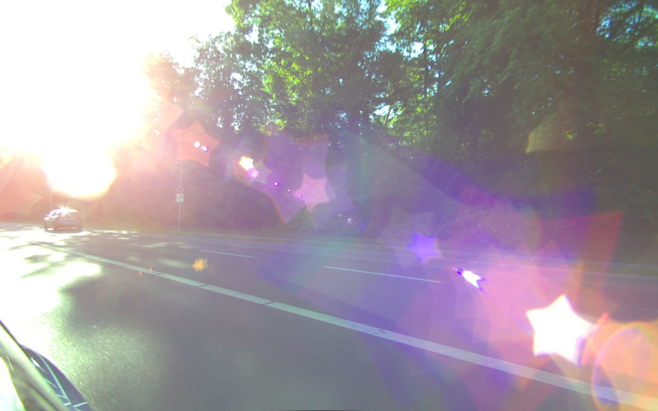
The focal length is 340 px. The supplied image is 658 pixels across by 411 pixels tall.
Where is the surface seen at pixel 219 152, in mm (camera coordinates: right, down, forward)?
(-9357, -4515, 30550)

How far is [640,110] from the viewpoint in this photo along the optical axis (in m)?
13.0

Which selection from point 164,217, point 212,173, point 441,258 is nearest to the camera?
point 441,258

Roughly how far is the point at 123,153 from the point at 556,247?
43.0 metres

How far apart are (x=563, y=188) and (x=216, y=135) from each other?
29056 millimetres

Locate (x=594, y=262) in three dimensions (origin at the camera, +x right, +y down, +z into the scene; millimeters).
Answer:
(6772, 1423, 8564)

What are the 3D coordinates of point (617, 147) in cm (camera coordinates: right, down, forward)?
(1151, -215, 1343)

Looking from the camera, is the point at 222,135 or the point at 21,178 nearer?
the point at 222,135

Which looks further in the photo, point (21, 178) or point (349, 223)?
point (21, 178)

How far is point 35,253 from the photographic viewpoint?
41.5 ft

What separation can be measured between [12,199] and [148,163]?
1913 inches

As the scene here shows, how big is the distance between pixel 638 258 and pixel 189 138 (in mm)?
32009

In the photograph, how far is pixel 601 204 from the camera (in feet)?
44.1

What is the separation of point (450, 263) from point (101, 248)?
13.3 metres

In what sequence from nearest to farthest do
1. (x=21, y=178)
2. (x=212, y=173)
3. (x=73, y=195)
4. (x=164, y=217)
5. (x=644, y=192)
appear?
(x=644, y=192) → (x=212, y=173) → (x=164, y=217) → (x=73, y=195) → (x=21, y=178)

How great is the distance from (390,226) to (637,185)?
9614 mm

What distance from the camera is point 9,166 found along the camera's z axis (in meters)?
65.5

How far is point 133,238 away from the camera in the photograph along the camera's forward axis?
18.9 metres

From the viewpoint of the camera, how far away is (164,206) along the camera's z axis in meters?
33.3

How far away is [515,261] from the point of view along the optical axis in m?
9.03

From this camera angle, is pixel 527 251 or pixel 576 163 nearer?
pixel 527 251

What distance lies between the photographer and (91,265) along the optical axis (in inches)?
370

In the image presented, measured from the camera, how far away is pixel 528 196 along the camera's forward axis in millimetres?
13061
